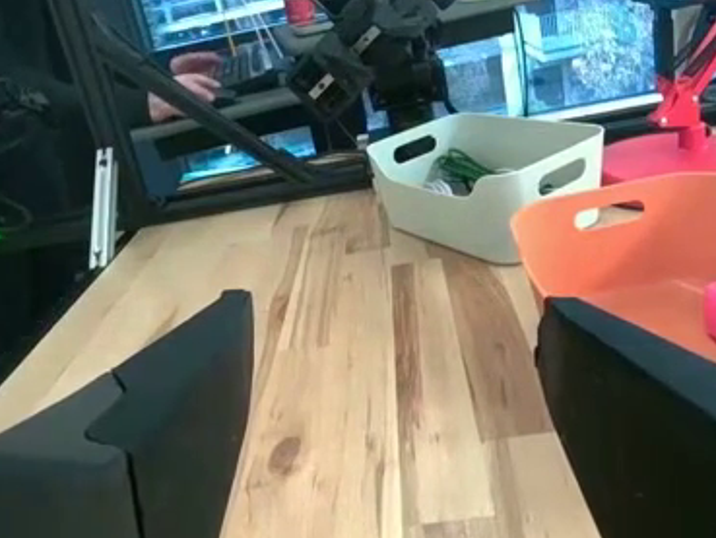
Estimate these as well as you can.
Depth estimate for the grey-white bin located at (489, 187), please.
49.0 centimeters.
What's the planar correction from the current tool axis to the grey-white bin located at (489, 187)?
Right 10.1 centimeters / down 10.2 centimeters.
